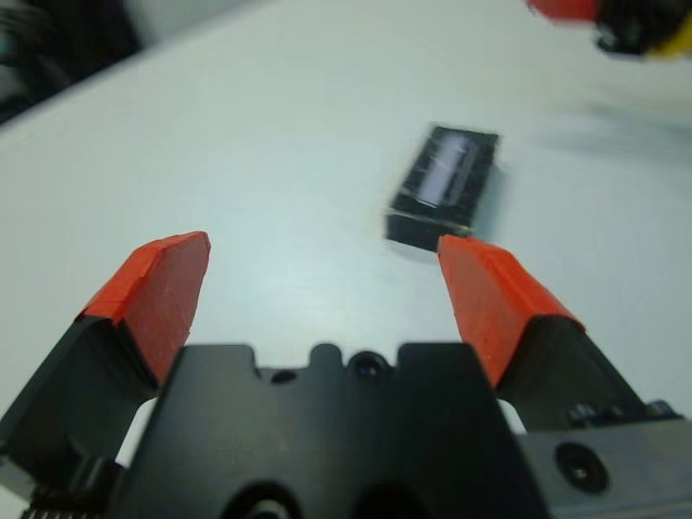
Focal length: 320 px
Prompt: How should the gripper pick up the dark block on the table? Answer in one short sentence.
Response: Line the fingers up with its two long sides and close them gently.

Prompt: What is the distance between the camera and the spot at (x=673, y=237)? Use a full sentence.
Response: In camera coordinates, the spot at (x=673, y=237) has a depth of 203mm.

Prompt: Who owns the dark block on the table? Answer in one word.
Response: Unknown

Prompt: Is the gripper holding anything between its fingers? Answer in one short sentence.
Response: No, the gripper's fingers are open and nothing is held between them.

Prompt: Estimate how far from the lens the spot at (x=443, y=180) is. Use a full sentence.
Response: Measured from the camera, the spot at (x=443, y=180) is 228mm away.

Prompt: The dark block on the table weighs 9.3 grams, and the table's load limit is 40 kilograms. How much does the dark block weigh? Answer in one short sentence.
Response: The dark block weighs 9.3 grams.

